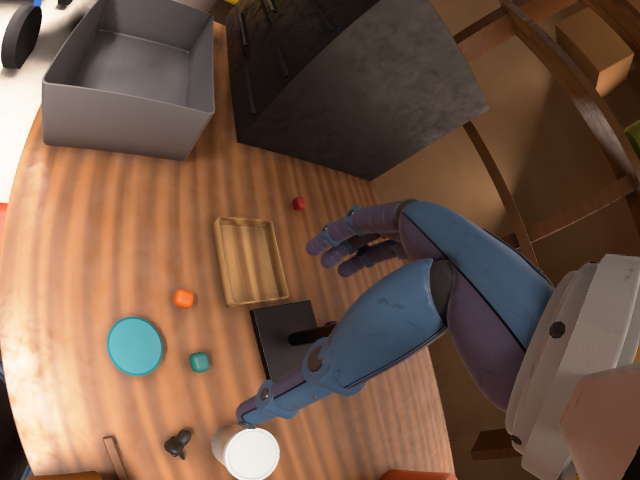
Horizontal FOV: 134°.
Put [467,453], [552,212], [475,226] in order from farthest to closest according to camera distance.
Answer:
1. [467,453]
2. [552,212]
3. [475,226]

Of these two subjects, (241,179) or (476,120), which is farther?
(476,120)

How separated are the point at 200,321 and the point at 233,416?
177mm

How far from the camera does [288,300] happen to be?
0.578 meters

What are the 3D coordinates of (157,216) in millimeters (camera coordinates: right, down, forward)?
(-296, -43, 439)

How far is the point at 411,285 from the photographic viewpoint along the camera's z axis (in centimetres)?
8.3

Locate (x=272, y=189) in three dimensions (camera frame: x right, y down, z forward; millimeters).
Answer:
(-119, -127, 676)

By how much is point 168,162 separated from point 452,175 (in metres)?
1.508

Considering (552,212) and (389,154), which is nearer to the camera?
(389,154)

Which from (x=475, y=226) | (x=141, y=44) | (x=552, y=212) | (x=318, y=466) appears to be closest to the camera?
(x=475, y=226)

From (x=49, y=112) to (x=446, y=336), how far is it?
1.895m

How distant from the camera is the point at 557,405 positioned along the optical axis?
3.2 cm

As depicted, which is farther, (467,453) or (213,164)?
(467,453)

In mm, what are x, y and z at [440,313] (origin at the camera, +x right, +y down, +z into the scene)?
(38, 23, 79)

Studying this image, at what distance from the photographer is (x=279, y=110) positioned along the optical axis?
58.4cm

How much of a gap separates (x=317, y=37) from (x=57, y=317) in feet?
2.218

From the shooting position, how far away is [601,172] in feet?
2.792

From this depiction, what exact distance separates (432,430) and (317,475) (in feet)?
1.778

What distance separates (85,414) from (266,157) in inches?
27.35

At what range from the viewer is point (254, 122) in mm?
599

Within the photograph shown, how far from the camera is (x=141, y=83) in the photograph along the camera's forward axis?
0.489 metres

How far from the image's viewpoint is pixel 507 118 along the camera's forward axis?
1.221 m

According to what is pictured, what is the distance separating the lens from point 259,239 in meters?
0.585
